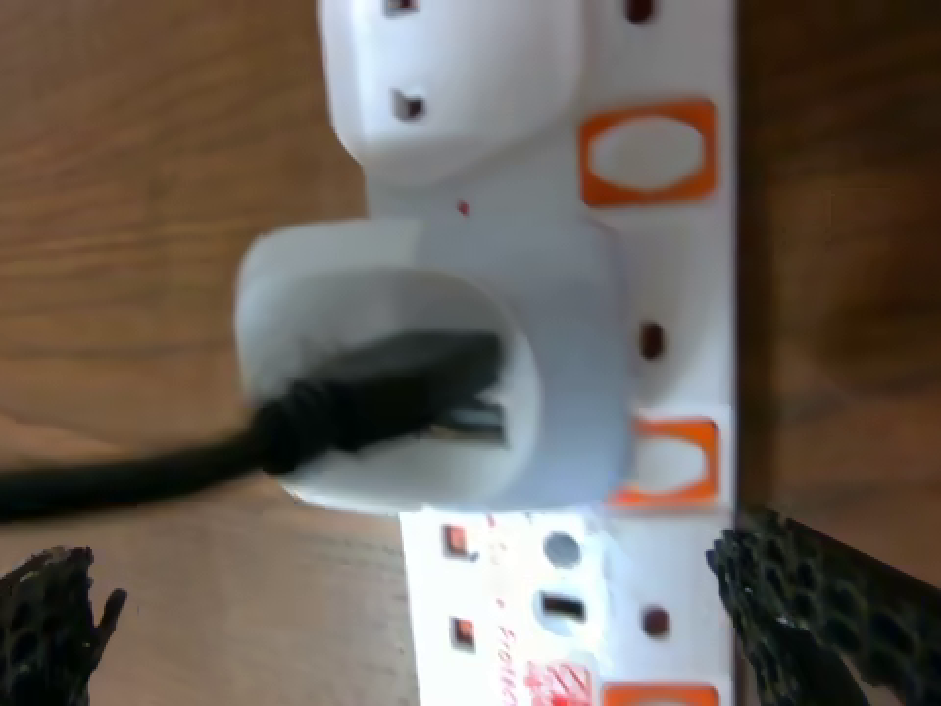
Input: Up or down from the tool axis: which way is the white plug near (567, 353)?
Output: up
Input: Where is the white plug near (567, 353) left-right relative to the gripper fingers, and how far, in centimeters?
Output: right: 2.5
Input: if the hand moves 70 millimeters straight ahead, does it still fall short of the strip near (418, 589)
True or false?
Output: false
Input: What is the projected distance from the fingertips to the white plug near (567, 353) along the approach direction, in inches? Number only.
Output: 0.2
